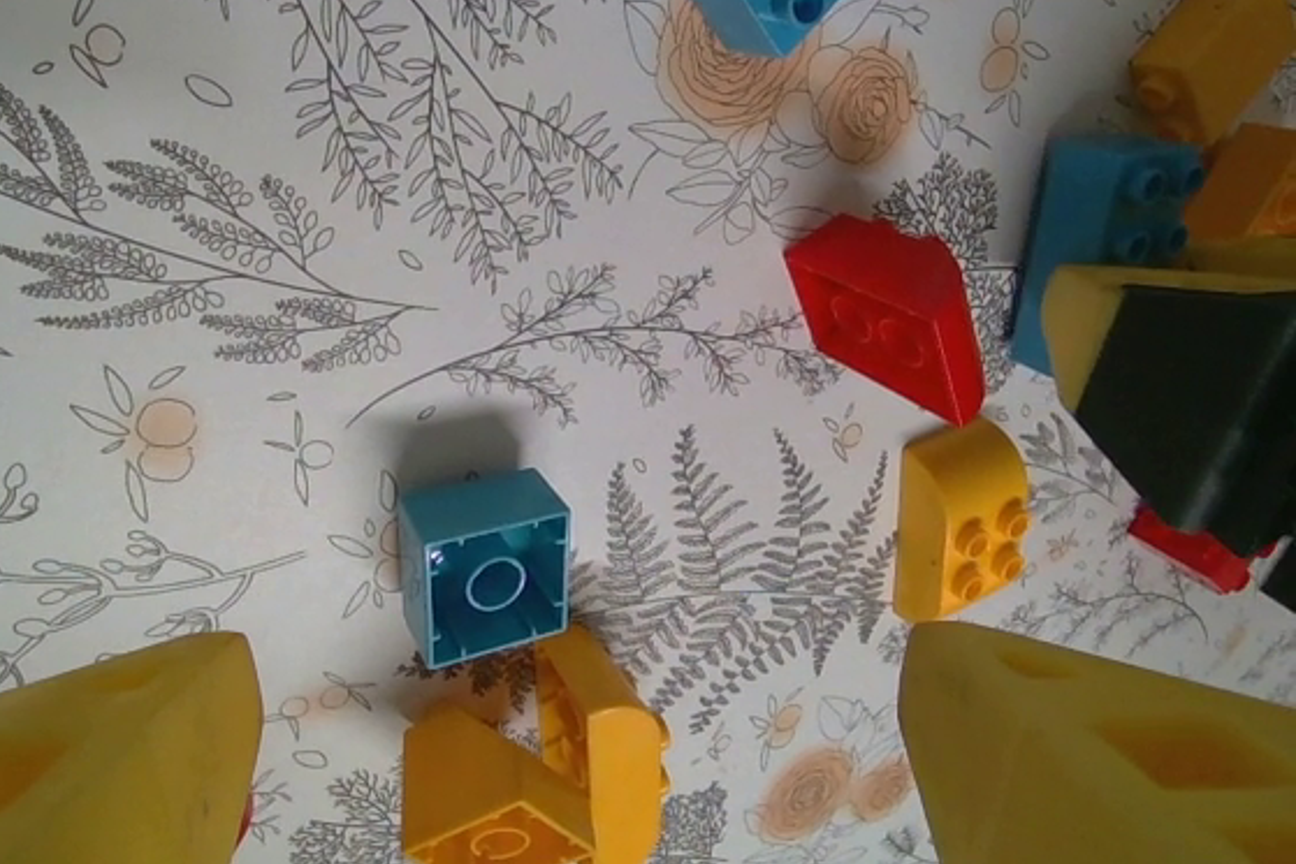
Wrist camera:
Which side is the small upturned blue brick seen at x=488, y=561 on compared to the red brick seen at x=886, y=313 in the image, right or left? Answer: Left.
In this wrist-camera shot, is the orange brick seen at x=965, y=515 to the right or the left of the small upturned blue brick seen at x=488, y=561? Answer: Right.
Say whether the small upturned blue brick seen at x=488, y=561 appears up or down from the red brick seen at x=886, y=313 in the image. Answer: Down.
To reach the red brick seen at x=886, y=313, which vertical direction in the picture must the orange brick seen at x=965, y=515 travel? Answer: Up.
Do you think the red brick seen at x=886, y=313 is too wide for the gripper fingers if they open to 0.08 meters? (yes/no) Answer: No.
